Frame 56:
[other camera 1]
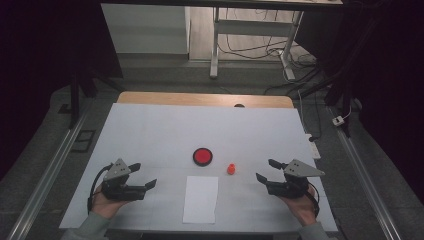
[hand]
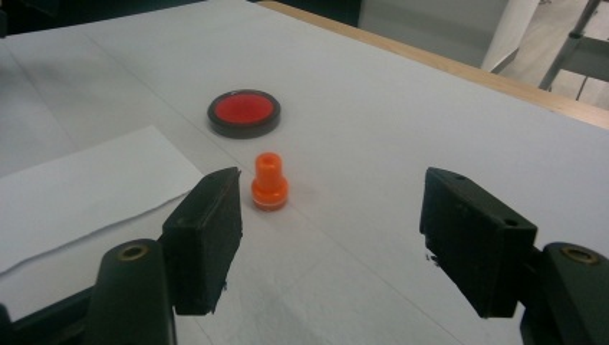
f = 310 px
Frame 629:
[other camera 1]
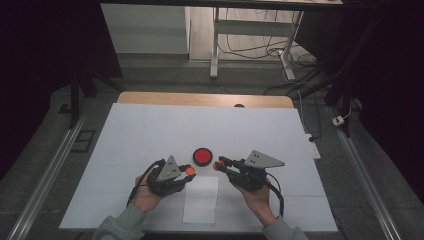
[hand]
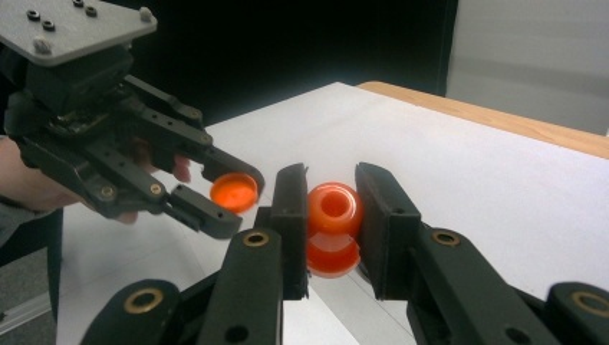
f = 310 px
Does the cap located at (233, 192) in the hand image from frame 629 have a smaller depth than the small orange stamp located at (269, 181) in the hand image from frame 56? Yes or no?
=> Yes.
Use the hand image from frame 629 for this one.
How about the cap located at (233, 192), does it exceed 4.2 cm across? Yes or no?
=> No.
